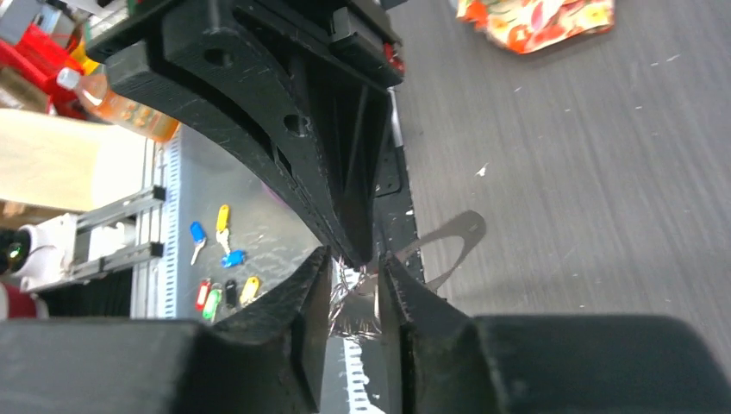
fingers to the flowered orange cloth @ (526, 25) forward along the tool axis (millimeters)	388
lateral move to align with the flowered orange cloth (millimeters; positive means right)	209
